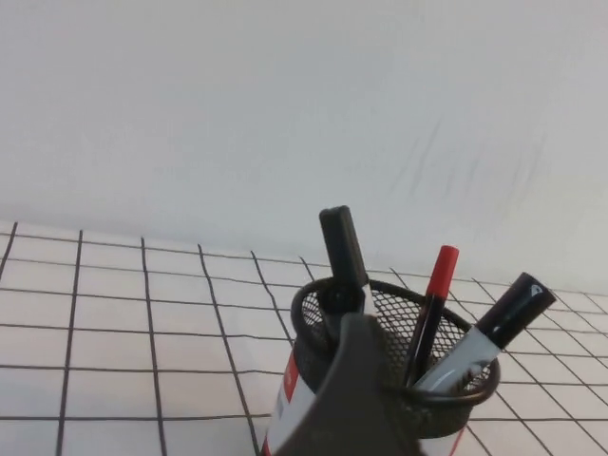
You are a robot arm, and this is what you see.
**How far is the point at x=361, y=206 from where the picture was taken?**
approx. 54.4 centimeters

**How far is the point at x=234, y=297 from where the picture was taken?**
approx. 45.3 centimeters

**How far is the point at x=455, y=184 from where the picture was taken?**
approx. 55.8 centimeters

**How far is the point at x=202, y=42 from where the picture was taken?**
approx. 44.7 centimeters

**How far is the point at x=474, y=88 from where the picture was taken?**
approx. 51.7 centimeters

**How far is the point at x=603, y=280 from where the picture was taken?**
approx. 65.9 centimeters

